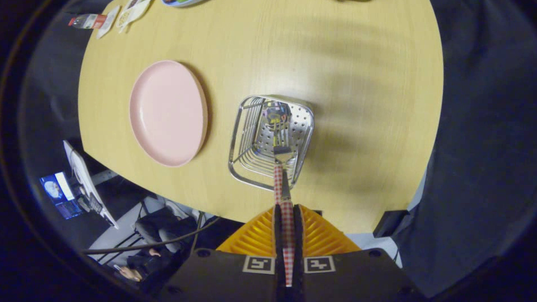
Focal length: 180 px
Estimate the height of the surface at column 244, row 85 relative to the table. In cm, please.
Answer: 0.0 cm
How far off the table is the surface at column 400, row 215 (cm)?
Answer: 1.8 cm
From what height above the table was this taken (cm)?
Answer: 26.9 cm
